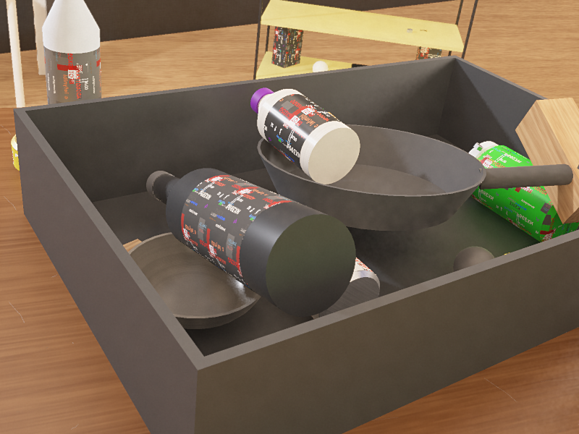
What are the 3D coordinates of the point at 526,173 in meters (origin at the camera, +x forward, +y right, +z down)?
(0.722, 0.243, -0.044)

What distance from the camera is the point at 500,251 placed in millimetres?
782

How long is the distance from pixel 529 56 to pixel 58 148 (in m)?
3.599

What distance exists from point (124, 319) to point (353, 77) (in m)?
0.500

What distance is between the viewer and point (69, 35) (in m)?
0.827

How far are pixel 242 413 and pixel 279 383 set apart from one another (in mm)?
31

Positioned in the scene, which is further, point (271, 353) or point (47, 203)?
point (47, 203)

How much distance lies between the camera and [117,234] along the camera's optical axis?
0.728 metres

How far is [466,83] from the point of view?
97.4 centimetres

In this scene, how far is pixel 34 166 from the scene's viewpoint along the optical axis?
2.167ft

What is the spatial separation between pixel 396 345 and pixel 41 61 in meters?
2.669

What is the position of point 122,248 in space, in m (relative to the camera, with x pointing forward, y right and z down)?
(0.507, -0.120, 0.023)

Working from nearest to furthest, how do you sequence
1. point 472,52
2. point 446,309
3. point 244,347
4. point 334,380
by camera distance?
point 244,347 < point 334,380 < point 446,309 < point 472,52

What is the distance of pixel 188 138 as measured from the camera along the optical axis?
805mm

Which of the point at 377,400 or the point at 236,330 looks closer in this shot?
the point at 377,400

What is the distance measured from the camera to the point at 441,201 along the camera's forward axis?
2.159ft

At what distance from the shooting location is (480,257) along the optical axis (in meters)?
0.692

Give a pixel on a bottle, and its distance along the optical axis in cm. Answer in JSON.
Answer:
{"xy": [306, 134], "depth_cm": 68.8}
